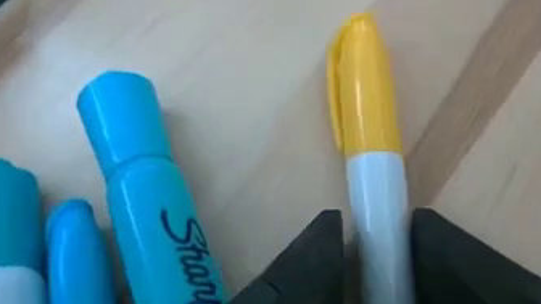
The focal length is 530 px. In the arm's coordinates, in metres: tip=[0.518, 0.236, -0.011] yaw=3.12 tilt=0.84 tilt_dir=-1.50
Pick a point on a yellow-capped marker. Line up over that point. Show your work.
Yellow-capped marker: at (366, 152)
Where the gripper would land: (379, 228)
Gap right in the picture ≈ -0.001 m
Gap up in the picture ≈ 0.009 m
Picture right, in the arm's axes = (cos(yaw), sin(yaw)) = (cos(3.12), sin(3.12)) = (-1.000, 0.022)
Picture up, in the arm's axes = (-sin(yaw), cos(yaw)) = (-0.022, -1.000)
Move = gap right · picture right + gap up · picture up = -0.001 · (-1.000, 0.022) + 0.009 · (-0.022, -1.000) = (0.001, -0.009) m
New position = tip + move = (0.518, 0.236) + (0.001, -0.009) = (0.519, 0.227) m
Distance to move = √(0.001² + (-0.009)²) = 0.009 m
Lined up to begin with (within 0.02 m)? 0.009 < 0.02, so yes
